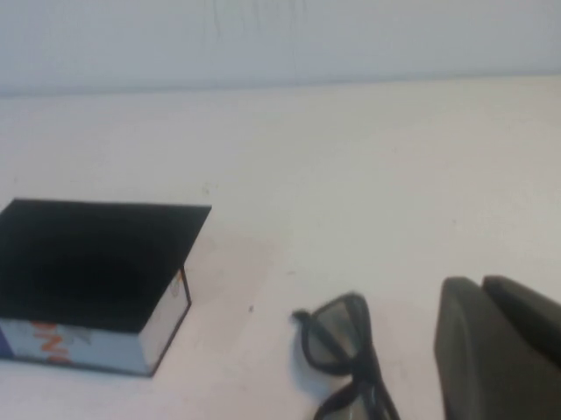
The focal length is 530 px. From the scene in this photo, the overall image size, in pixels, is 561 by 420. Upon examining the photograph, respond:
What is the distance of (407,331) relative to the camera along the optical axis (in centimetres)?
33.0

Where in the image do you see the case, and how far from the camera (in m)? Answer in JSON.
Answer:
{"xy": [96, 280], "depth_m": 0.333}

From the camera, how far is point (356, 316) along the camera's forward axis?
32.7cm

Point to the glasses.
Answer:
(346,363)

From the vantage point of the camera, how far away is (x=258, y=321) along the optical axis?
34.7cm

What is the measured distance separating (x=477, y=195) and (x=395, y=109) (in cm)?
21.1

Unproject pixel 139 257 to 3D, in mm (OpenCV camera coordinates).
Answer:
(-88, 28, 347)

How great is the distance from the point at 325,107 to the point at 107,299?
428 millimetres

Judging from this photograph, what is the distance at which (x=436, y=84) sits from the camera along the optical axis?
699 millimetres

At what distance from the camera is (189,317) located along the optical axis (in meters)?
0.36

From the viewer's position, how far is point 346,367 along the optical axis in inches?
11.70

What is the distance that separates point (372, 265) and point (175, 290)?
14.7cm

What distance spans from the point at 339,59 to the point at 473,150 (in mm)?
253

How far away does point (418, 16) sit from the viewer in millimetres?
668

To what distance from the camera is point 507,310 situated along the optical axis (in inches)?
3.91

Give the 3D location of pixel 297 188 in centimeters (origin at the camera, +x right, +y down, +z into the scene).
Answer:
(2.3, -2.6, 49.7)

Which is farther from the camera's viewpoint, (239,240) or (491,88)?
(491,88)

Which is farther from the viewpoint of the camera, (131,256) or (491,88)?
(491,88)

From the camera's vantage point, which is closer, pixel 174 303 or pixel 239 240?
pixel 174 303
